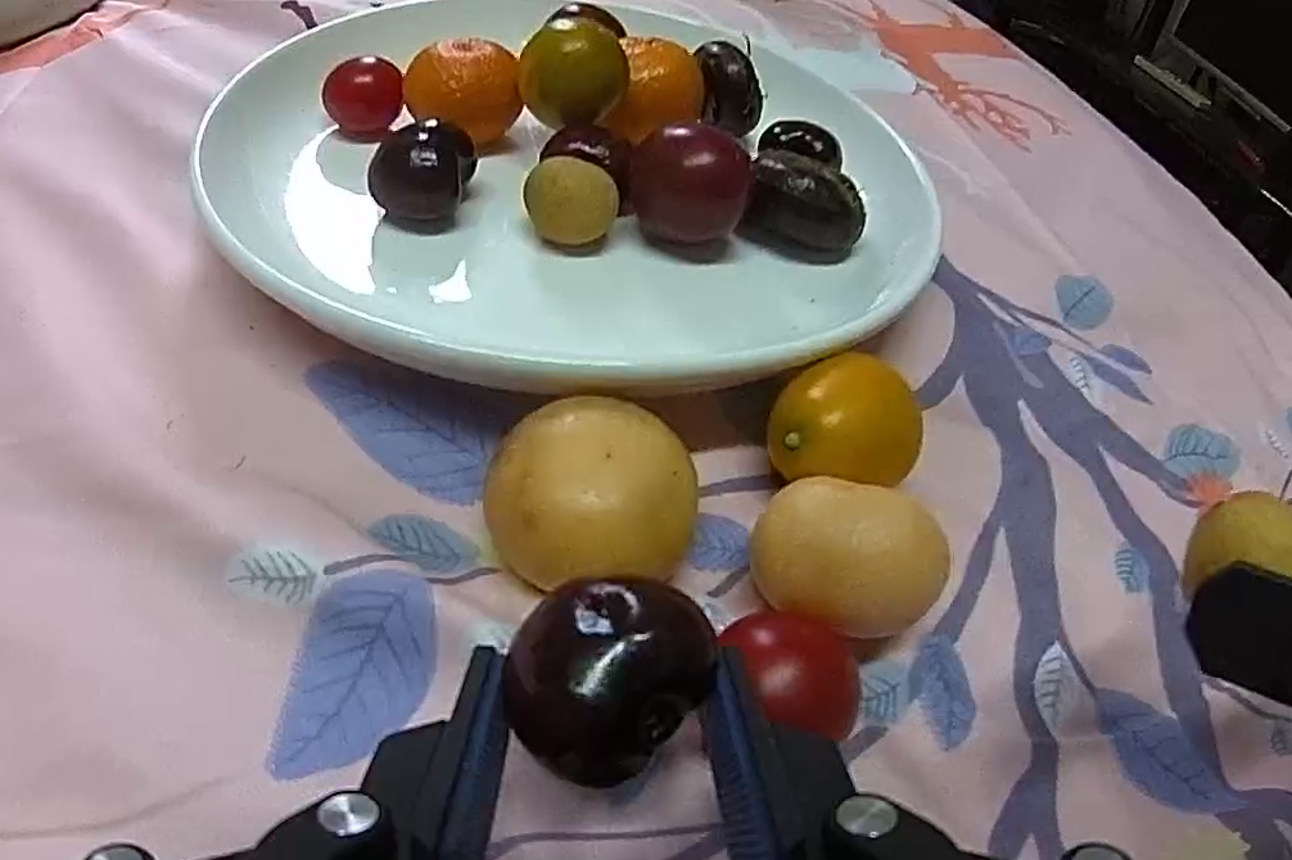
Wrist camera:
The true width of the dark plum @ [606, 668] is 32 millimeters.
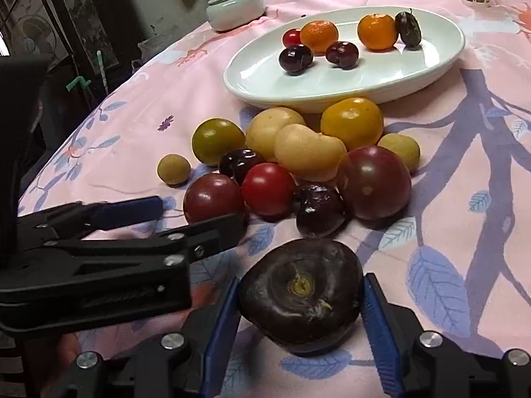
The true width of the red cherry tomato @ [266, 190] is 31 millimeters.
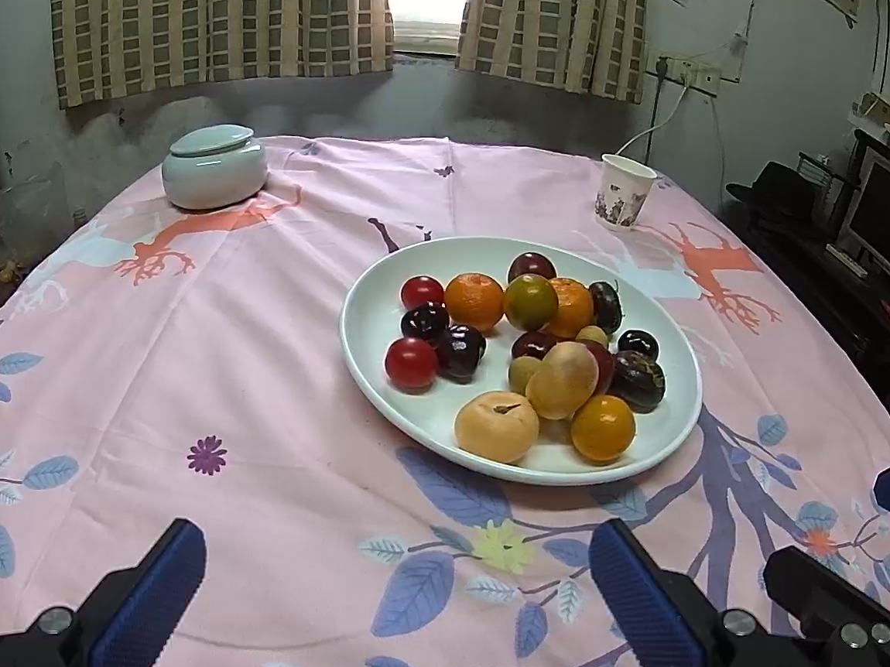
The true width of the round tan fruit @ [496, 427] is 44 millimeters.
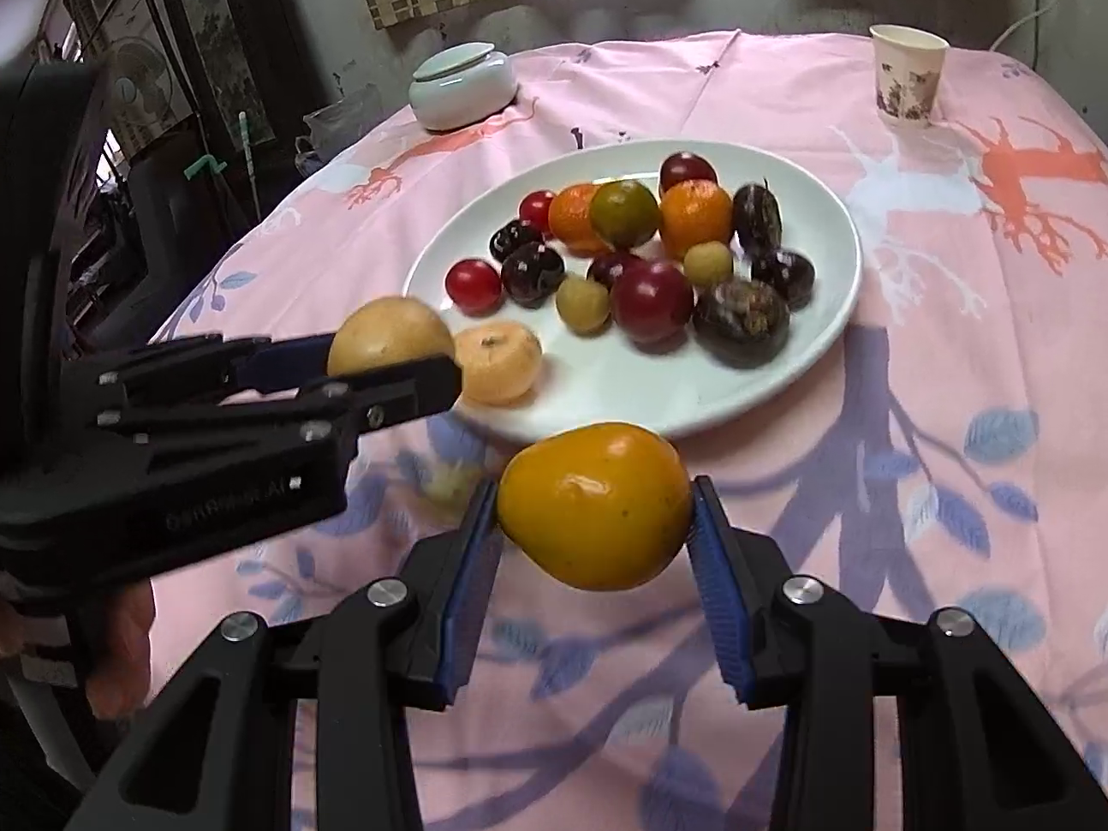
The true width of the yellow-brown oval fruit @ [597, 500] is 42 millimeters.
